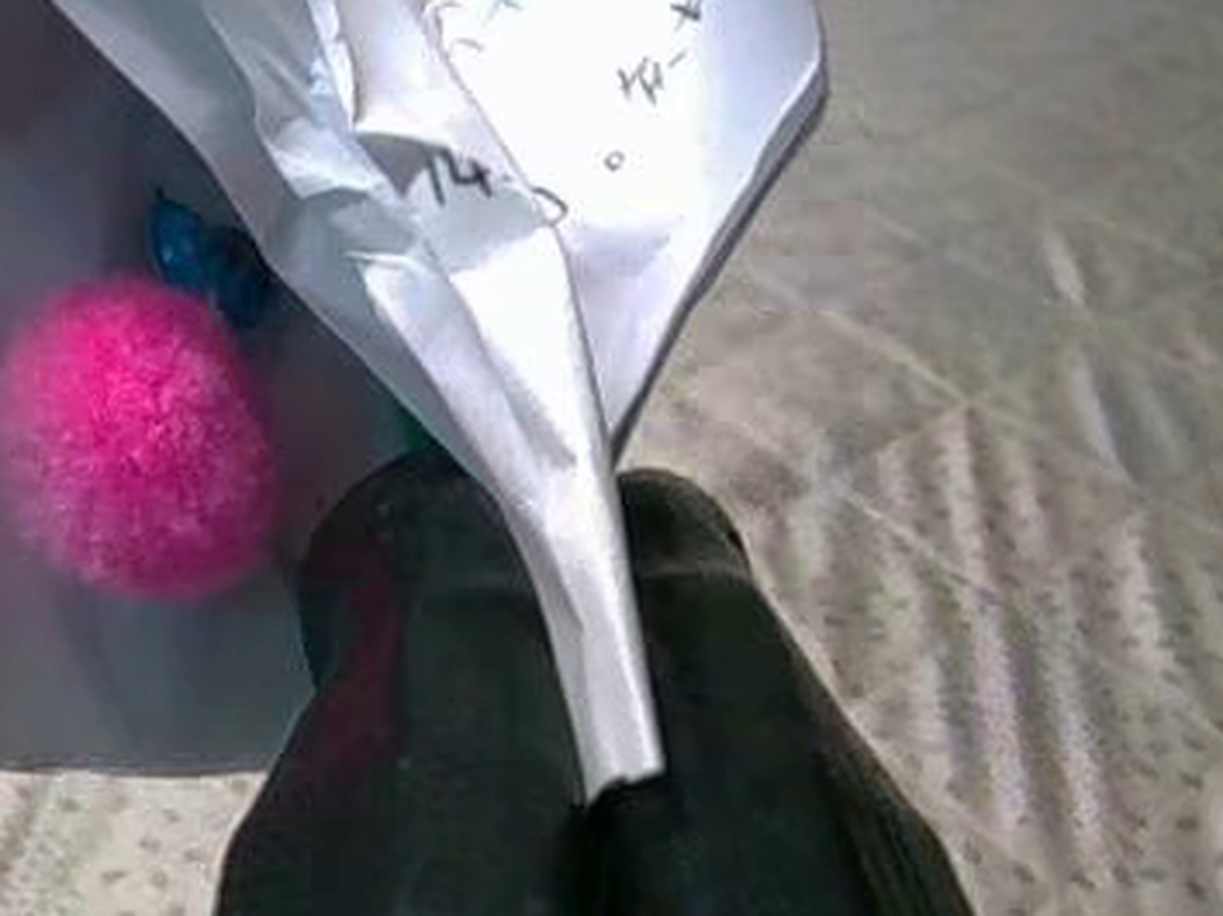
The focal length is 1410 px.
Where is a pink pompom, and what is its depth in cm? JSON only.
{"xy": [129, 433], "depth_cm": 10.2}
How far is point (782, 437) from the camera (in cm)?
63.5
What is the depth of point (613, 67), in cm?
11.0
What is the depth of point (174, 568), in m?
0.105
